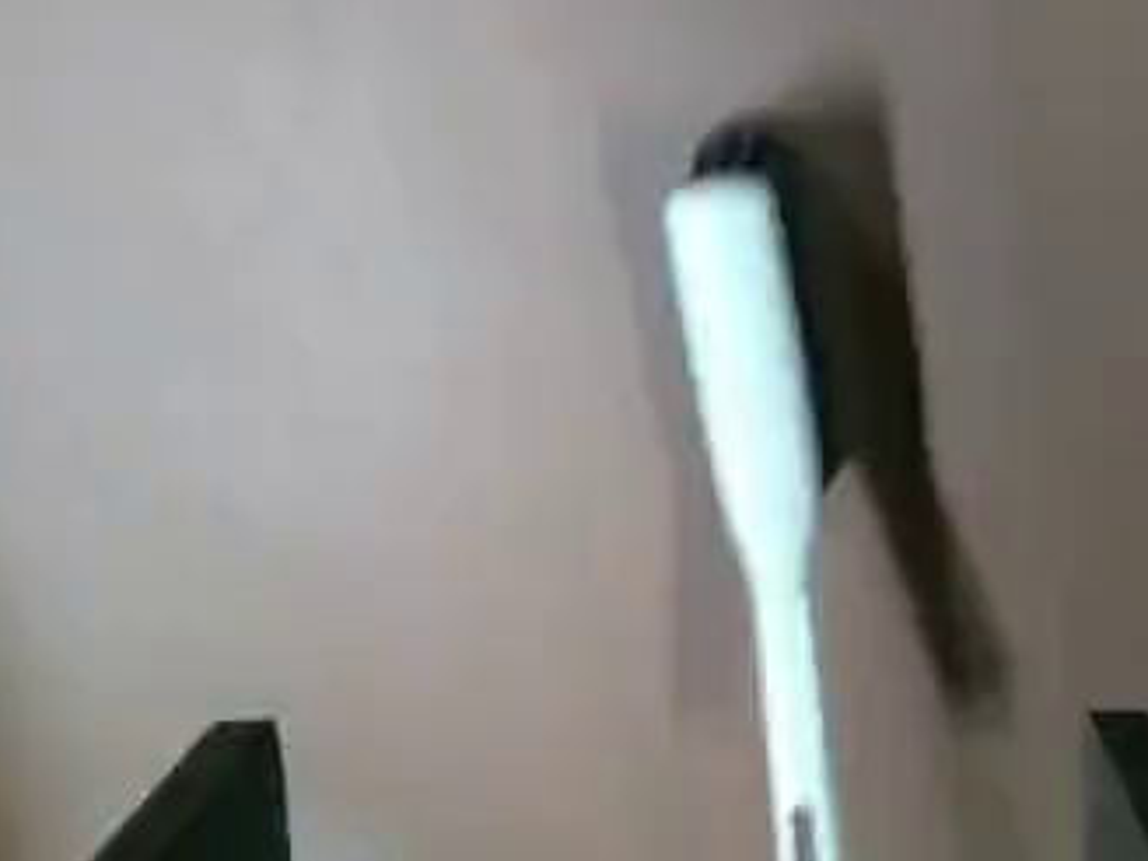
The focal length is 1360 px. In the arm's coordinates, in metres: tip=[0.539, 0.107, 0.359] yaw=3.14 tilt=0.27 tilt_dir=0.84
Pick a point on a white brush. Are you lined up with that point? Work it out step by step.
White brush: pixel (722, 218)
Where the gripper would land: (932, 95)
Error right in the image ≈ -0.066 m
Error up in the image ≈ -0.033 m
Image right, in the arm's axes = (cos(yaw), sin(yaw)) = (cos(3.14), sin(3.14)) = (-1.000, 0.002)
Image up, in the arm's axes = (-sin(yaw), cos(yaw)) = (-0.002, -1.000)
Move = error right × image right + error up × image up = -0.066 × (-1.000, 0.002) + (-0.033) × (-0.002, -1.000) = (0.066, 0.033) m
Goal = tip + move = (0.539, 0.107) + (0.066, 0.033) = (0.605, 0.140) m
Distance to move = √(0.066² + 0.033²) = 0.074 m
Lined up (within 0.02 m)? 0.074 ≥ 0.02, so no
